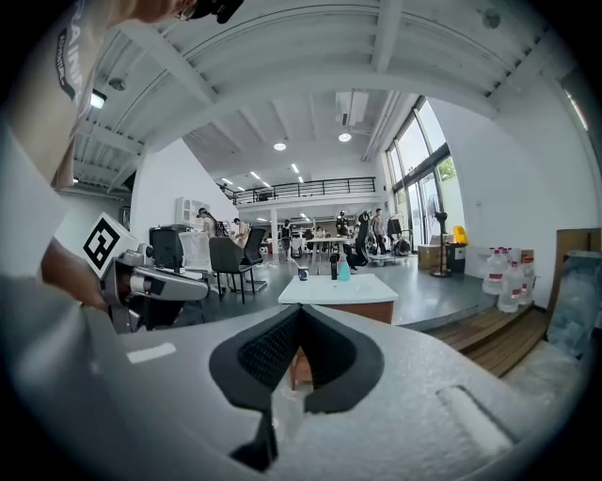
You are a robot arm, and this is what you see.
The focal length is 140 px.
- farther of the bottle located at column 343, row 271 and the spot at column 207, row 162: The spot at column 207, row 162
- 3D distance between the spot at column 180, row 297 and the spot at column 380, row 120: 5.96 m
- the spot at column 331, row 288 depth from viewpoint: 0.78 m
